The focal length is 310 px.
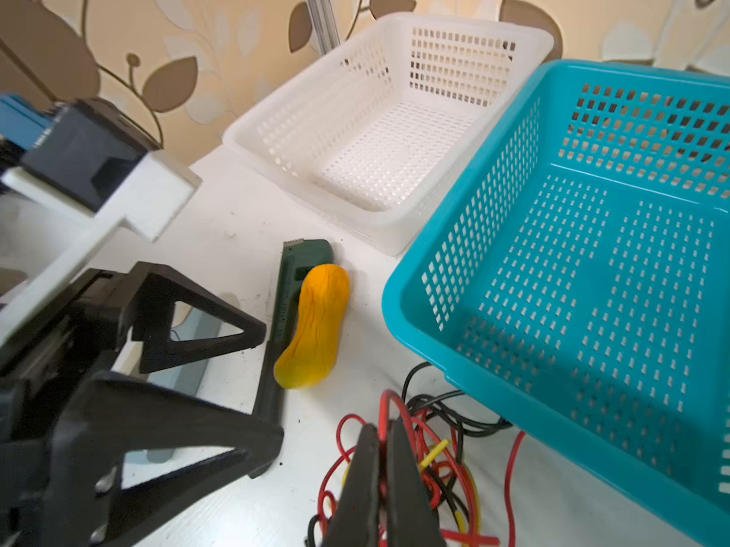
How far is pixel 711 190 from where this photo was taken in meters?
0.29

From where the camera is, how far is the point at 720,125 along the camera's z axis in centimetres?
26.6

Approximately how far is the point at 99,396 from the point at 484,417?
24.8cm

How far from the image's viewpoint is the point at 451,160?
26.7 cm

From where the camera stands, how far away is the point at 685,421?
21.9 centimetres

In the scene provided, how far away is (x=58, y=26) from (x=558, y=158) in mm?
662

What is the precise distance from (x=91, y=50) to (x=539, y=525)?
0.72 metres

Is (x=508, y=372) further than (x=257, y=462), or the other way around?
(x=508, y=372)

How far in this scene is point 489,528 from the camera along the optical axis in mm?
216

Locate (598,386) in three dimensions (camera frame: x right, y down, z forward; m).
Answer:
(0.192, 0.087, 0.244)

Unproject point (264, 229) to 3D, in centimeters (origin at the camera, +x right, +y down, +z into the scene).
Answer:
(-13.3, -5.6, 42.0)

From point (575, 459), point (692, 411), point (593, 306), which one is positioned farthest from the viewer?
point (593, 306)

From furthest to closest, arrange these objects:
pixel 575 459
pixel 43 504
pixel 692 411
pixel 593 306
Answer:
pixel 593 306 → pixel 692 411 → pixel 575 459 → pixel 43 504

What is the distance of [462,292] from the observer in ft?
0.97

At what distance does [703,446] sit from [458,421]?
169 mm

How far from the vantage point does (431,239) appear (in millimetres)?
226

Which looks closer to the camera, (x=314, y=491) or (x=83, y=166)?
(x=83, y=166)

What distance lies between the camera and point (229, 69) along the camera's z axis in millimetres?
577

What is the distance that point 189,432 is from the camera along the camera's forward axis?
120 mm

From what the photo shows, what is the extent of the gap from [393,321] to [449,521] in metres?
0.15

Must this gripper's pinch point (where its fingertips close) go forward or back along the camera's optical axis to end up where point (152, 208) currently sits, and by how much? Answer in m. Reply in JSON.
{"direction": "forward", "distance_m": 0.027}

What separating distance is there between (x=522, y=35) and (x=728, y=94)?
0.22 m

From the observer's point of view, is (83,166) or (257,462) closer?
(83,166)

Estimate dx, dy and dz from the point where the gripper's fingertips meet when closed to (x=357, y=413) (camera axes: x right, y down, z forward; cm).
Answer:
(-1.0, 6.8, 17.9)

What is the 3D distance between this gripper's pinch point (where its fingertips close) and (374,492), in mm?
29

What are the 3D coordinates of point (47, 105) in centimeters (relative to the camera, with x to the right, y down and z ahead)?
(-43.6, -21.8, 44.2)

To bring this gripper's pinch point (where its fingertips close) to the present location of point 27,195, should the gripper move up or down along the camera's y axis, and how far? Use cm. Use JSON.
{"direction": "up", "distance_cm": 7.2}
